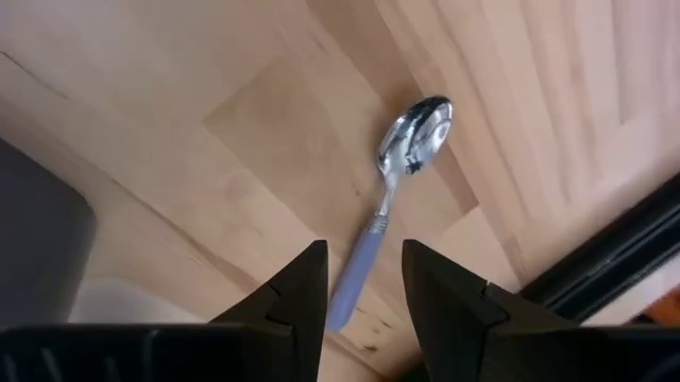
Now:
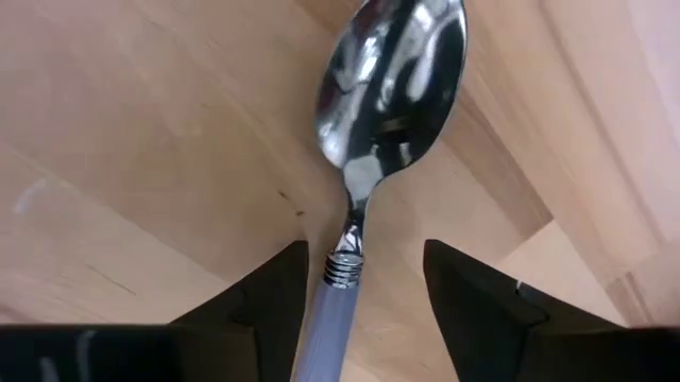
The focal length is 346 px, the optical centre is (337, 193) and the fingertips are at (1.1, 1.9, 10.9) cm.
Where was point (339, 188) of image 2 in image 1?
[382, 185]
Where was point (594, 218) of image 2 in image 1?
[498, 205]
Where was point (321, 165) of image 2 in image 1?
[377, 170]
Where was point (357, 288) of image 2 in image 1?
[382, 235]
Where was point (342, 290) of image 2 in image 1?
[374, 234]
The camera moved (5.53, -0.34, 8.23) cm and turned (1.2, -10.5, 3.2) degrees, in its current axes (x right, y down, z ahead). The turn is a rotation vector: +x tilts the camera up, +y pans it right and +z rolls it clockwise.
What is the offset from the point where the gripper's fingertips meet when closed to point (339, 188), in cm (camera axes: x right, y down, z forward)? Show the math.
Match in image 1: (382, 185)
Lens distortion: small
Corrected for the turn = (382, 185) rotated by (-1.2, 10.5, -3.2) degrees = (448, 188)
Disparity in x = 448 − 339 = 109 px
Pixels from centre = 448 − 337 = 111 px
Depth = (focal length × move right − pixels from centre × move ahead) / disparity = (346 × 5.53 − 111 × 8.23) / 109 = (1913.38 − 913.53) / 109 = 999.85 / 109 = 9.2 cm
Right of the camera = (x − centre x) × depth / focal length = (339 − 337) × 9.2 / 346 = 0.1 cm
Down from the camera = (y − centre y) × depth / focal length = (188 − 193) × 9.2 / 346 = -0.1 cm
From the fingertips = (right, down, depth) − fingertips = (0.1, -0.1, 9.2) − (1.1, 1.9, 10.9) = (-1.0, -2.0, -1.7) cm
Between the fingers? no
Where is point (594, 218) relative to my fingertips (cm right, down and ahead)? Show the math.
Match in image 1: (498, 205)
Lens distortion: small
Corrected for the turn = (498, 205) rotated by (-1.2, 10.5, -3.2) degrees = (584, 202)
Disparity in y = 202 − 218 = -16 px
Pixels from centre = 202 − 193 = 9 px
Depth = (focal length × move down − pixels from centre × move ahead) / disparity = (346 × (-0.34) − 9 × 8.23) / (-16) = (-117.64 − 74.07) / (-16) = -191.71 / (-16) = 12.0 cm
Right of the camera ≈ 9.1 cm
Down from the camera ≈ 0.9 cm
From the fingertips = (right, down, depth) − fingertips = (9.1, 0.9, 12.0) − (1.1, 1.9, 10.9) = (8.0, -1.0, 1.1) cm
Between the fingers? no
